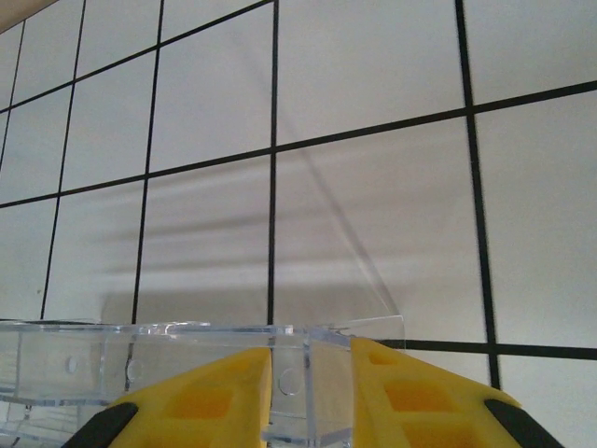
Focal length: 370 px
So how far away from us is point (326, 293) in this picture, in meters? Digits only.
0.175

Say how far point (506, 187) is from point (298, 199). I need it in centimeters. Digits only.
9.5

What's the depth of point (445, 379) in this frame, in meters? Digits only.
0.069

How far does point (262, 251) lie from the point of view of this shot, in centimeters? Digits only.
19.6

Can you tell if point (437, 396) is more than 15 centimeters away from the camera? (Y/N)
N

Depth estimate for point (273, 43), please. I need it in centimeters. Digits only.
21.8

